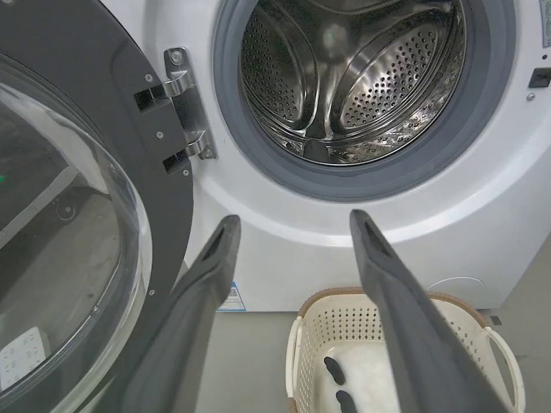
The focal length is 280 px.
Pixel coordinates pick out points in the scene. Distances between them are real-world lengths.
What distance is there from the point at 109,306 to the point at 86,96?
0.205m

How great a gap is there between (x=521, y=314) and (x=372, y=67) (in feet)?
2.083

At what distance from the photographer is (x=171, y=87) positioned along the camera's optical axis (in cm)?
31.3

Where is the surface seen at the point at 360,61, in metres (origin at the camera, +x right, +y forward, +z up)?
(0.199, 0.635, 0.342)

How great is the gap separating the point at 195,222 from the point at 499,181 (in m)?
0.454

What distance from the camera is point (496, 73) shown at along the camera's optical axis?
0.286m

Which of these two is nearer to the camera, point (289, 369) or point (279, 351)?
point (289, 369)

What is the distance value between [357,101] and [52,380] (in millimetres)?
728

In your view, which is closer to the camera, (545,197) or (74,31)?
(74,31)

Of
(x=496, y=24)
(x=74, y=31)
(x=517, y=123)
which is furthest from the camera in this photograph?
(x=517, y=123)

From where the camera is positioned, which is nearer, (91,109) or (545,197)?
(91,109)

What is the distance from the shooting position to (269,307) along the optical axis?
60.4cm

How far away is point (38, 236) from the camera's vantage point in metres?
0.268

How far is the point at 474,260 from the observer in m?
0.449

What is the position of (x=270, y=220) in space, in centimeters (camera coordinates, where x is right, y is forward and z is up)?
(-1.0, 46.4, -2.3)

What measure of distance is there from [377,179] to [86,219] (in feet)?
1.216

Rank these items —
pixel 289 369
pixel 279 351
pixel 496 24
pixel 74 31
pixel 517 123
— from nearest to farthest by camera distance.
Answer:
pixel 74 31 → pixel 496 24 → pixel 517 123 → pixel 289 369 → pixel 279 351

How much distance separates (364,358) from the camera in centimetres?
42.3

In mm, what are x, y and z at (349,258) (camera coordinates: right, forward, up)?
(125, 476, -89)

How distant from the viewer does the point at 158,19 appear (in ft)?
0.973

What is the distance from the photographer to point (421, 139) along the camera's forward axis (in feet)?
1.348

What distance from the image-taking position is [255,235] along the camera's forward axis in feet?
1.532

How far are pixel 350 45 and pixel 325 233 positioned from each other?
1.470 ft
